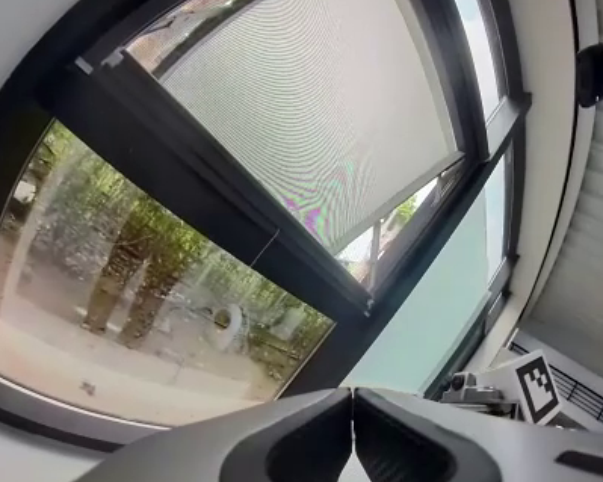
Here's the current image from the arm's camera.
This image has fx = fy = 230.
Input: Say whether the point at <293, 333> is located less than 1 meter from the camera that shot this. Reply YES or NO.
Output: YES.
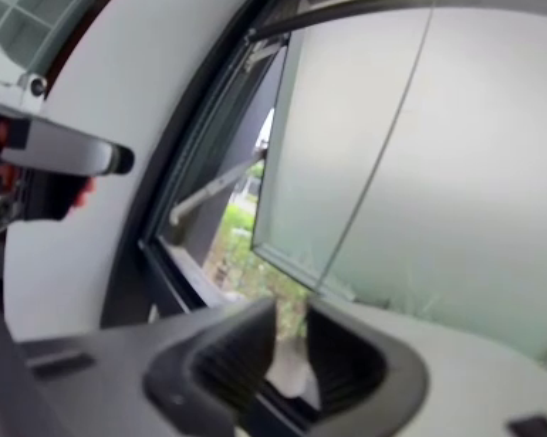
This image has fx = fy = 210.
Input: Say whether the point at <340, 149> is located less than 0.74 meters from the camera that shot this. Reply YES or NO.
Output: YES.
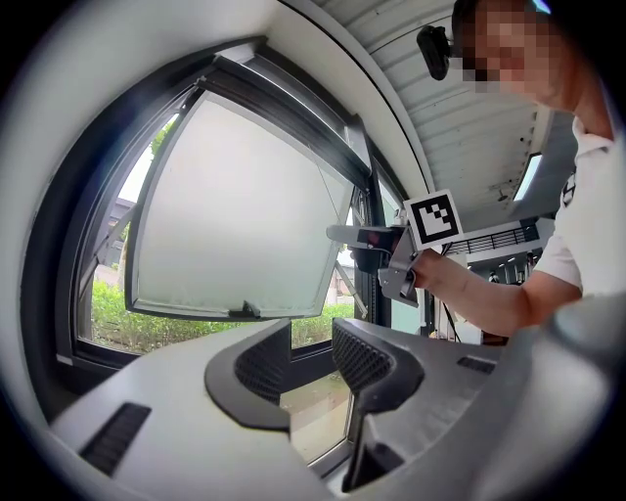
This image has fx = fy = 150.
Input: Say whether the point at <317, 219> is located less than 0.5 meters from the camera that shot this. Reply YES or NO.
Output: NO.
